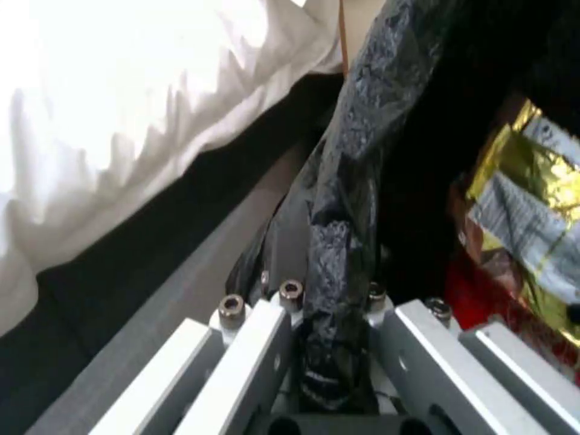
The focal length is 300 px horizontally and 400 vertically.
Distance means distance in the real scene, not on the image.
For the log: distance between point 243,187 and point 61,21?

Point 243,187 and point 61,21 are 329 mm apart.

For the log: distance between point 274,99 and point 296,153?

Point 274,99 and point 296,153 are 184 mm apart.

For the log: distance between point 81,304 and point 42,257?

Point 81,304 and point 42,257 are 88 mm apart.

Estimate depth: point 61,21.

From where the picture was taken, point 61,21 is about 313 mm away.

